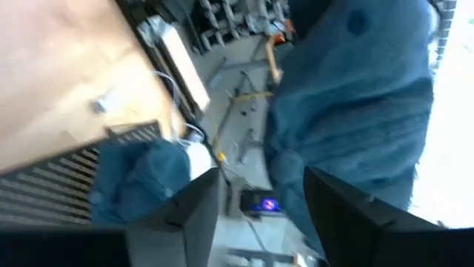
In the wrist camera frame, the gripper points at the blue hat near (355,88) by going up.
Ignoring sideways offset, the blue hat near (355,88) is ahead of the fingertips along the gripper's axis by 0.026 metres.
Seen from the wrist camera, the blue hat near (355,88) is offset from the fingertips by 0.049 metres to the right.
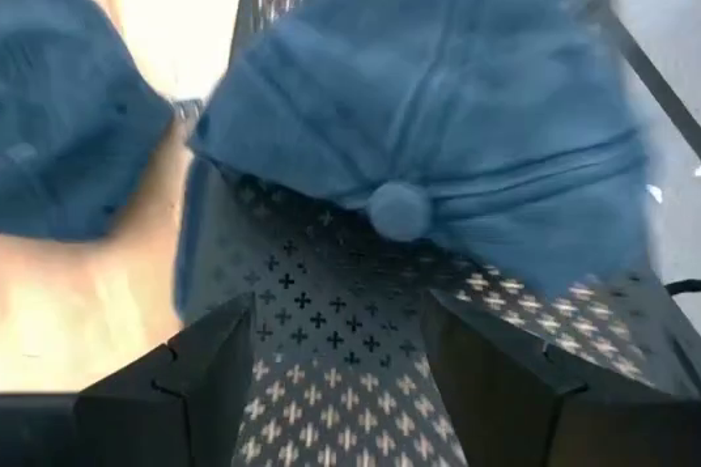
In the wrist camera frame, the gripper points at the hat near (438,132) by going up.
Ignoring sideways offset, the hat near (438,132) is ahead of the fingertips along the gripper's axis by 0.019 metres.
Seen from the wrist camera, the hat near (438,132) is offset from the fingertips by 0.027 metres to the right.
